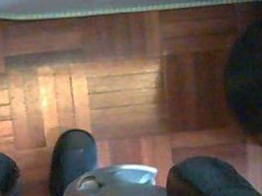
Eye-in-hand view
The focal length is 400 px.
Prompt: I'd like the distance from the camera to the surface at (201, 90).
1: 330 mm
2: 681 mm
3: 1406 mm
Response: 2: 681 mm

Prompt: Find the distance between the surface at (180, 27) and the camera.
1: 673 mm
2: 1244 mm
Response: 1: 673 mm

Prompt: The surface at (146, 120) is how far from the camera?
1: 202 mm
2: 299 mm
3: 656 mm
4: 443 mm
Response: 3: 656 mm

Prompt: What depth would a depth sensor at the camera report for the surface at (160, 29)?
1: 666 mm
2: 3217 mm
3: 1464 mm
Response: 1: 666 mm

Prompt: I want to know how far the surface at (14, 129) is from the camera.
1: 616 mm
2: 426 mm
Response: 1: 616 mm

